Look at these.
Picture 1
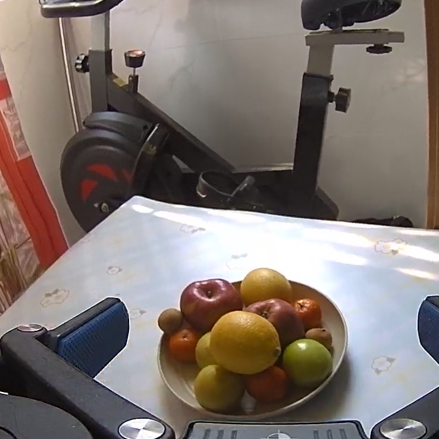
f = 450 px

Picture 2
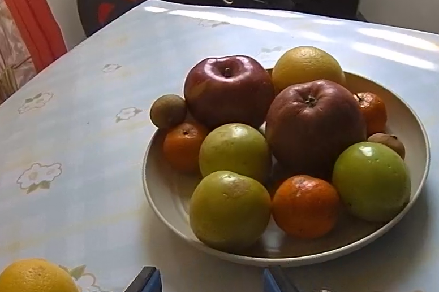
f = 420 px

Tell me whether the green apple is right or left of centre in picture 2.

right

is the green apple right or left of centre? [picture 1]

right

